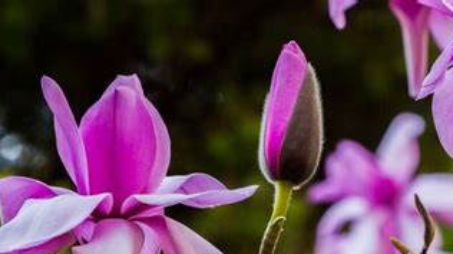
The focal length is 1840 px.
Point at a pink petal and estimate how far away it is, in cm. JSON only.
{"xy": [125, 142], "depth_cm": 100.9}
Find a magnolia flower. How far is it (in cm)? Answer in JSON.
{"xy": [115, 205], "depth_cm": 101.4}
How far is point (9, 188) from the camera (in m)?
1.023
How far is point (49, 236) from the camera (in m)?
0.961
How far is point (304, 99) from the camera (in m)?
1.056
